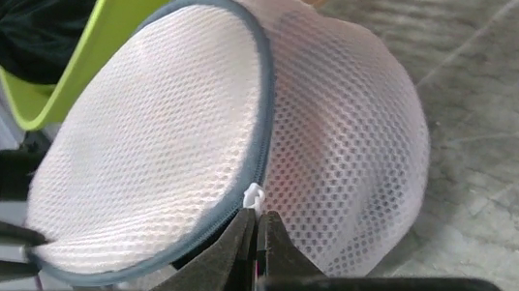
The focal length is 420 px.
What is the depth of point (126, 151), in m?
0.20
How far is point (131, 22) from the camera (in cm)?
36.0
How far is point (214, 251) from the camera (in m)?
0.10
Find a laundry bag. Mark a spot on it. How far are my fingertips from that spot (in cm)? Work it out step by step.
Where the fingertips would meet: pixel (260, 219), depth: about 14.9 cm
Laundry bag: pixel (247, 109), depth: about 17.4 cm
Forward = object depth - fingertip depth = 17.4 - 14.9 = 2.5 cm
Right of the fingertips: about -0.6 cm
Down from the fingertips: about -4.2 cm
Total distance = sqrt(forward^2 + right^2 + down^2) = sqrt(2.5^2 + (-0.6)^2 + (-4.2)^2) = 4.9 cm
